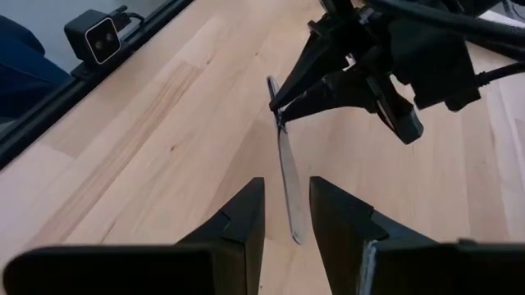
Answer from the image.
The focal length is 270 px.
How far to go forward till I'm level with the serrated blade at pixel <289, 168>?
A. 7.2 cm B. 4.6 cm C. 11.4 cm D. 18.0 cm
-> D
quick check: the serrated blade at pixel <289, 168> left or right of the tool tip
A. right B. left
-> A
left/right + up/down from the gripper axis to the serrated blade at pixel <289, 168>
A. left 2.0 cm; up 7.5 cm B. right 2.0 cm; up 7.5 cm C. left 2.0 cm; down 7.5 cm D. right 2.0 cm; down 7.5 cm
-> D
